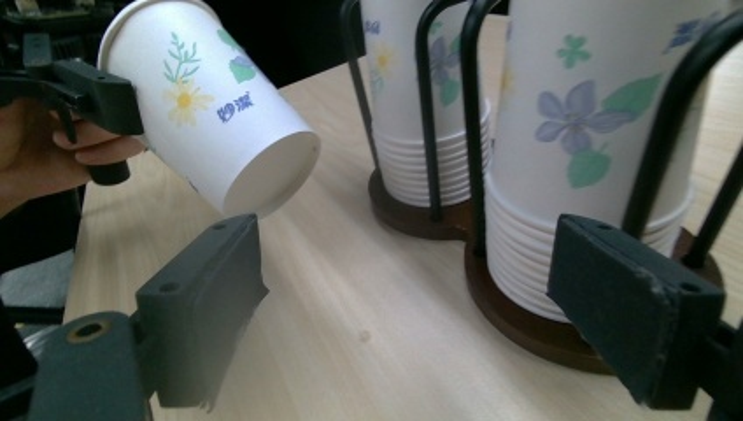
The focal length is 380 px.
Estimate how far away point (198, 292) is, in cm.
6.6
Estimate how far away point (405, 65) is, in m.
0.19
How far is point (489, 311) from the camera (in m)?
0.17
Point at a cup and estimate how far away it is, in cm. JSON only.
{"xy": [228, 134], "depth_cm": 14.5}
